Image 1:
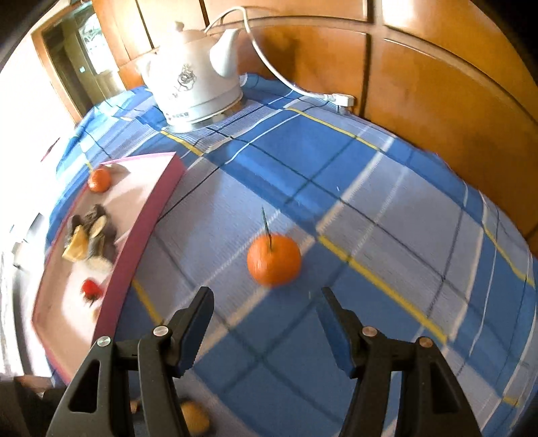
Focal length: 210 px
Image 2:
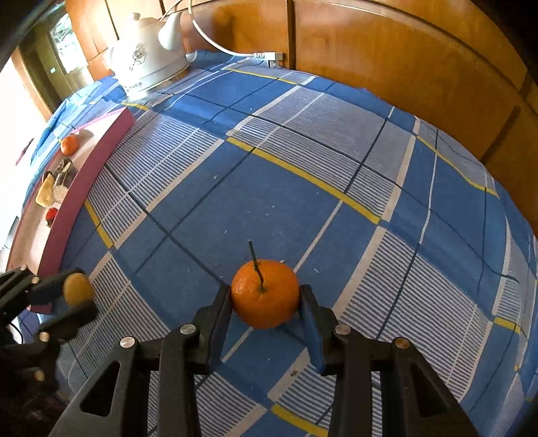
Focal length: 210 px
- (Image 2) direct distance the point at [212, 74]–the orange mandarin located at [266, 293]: 0.379 meters
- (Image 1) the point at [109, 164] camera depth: 0.257 meters
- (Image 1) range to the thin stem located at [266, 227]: 0.185 meters
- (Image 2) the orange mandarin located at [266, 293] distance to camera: 0.101 meters
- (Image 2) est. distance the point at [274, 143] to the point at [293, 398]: 0.213 meters
